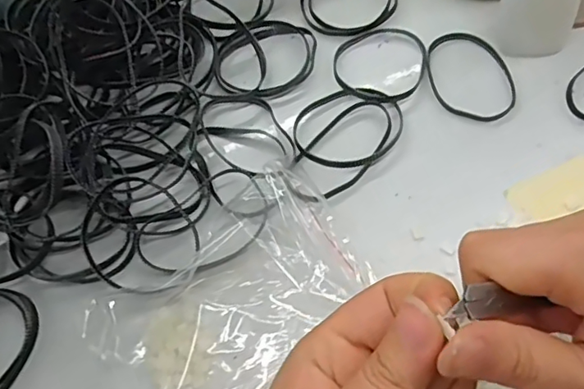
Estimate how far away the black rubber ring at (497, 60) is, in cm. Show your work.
Edges: (427, 76), (512, 76)
Physical span ~ 5.1 cm
Apparent span = 512 - 427 = 85 px
Focal length ~ 540 px
Distance = focal length * physical span / apparent span = 540 * 5.1 / 85 = 32.4 cm
